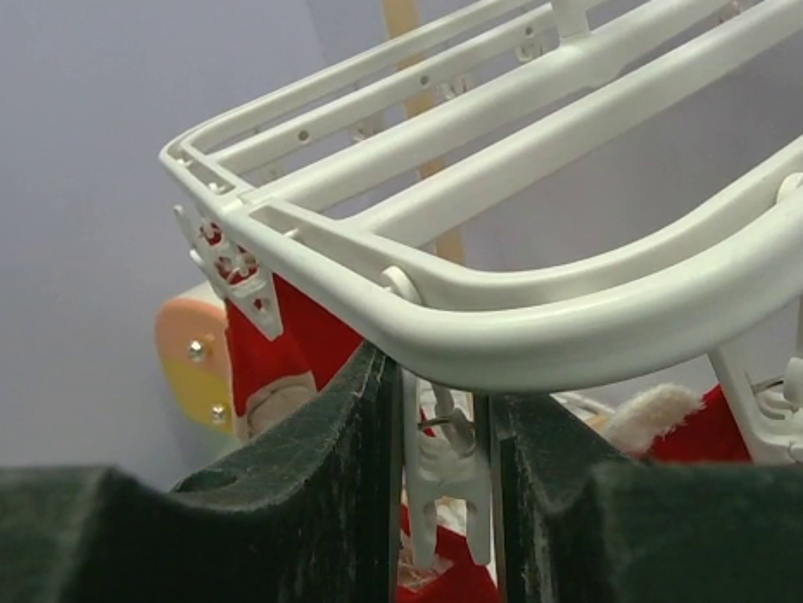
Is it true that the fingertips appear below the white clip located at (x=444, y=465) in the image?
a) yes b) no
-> b)
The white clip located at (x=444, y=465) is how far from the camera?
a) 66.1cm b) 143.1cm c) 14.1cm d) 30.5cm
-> c)
